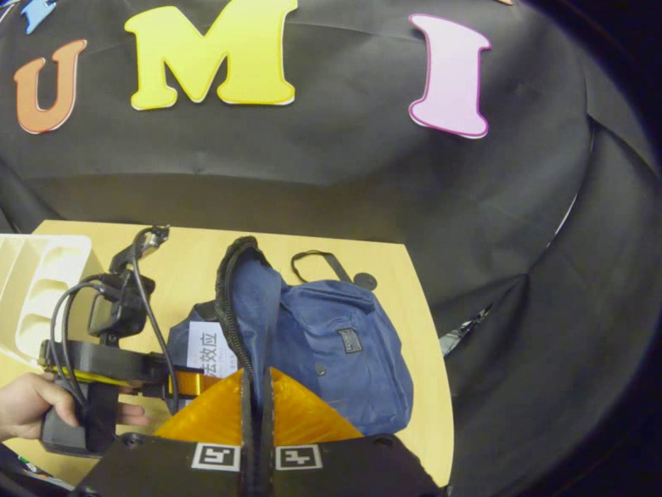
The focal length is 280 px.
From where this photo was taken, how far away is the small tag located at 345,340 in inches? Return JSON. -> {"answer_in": 16.9}
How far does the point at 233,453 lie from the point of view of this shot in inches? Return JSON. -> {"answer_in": 2.2}
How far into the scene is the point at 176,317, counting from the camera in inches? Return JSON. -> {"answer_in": 18.1}
